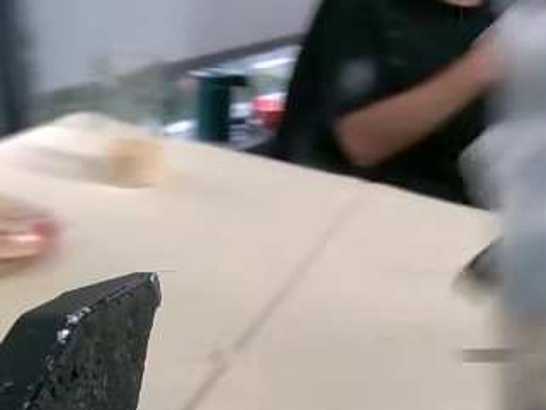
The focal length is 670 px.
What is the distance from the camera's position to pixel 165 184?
0.68 m

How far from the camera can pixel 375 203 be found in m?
0.69

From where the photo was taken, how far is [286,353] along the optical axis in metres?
0.44

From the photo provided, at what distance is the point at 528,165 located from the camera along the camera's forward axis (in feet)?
0.43

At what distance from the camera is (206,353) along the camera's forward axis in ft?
1.42

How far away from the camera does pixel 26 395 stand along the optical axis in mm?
66

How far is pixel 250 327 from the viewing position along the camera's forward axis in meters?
0.46

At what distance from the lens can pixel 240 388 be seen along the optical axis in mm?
403

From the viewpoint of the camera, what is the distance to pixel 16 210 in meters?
0.52

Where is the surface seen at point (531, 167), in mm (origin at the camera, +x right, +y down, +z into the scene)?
(52, -8, 131)
